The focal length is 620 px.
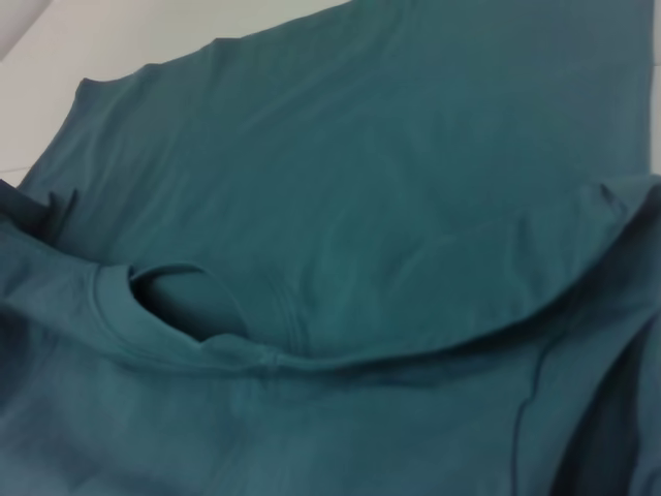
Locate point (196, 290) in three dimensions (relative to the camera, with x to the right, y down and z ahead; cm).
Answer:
(-8.3, 2.4, 37.4)

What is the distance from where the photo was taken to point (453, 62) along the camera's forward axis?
405 mm

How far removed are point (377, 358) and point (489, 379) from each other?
0.172ft

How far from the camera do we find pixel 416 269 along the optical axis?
1.014ft

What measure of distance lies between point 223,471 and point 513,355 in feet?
0.45

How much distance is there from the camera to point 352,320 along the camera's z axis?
306 mm

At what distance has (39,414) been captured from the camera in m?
0.36

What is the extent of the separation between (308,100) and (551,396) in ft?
0.95

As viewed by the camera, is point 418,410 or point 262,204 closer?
point 418,410

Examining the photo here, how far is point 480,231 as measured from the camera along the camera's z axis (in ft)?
1.00

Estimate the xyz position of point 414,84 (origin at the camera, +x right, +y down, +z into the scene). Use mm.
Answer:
(51, -109, 409)

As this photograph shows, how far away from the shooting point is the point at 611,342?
0.24m

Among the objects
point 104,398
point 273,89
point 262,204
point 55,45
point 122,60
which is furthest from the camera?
point 55,45

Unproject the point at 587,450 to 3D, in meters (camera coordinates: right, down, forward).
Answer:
(0.088, 0.070, 0.223)

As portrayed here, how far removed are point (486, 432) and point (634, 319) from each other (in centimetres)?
7.1

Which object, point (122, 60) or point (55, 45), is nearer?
point (122, 60)

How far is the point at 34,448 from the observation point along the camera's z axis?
1.133 ft

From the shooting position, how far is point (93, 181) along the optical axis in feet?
1.71

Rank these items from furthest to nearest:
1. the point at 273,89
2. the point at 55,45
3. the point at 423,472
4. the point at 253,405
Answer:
1. the point at 55,45
2. the point at 273,89
3. the point at 253,405
4. the point at 423,472

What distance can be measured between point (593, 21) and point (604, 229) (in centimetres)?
17.0

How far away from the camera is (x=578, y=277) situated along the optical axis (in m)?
0.26

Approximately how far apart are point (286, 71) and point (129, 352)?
25.3 cm

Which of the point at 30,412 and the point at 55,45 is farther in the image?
the point at 55,45
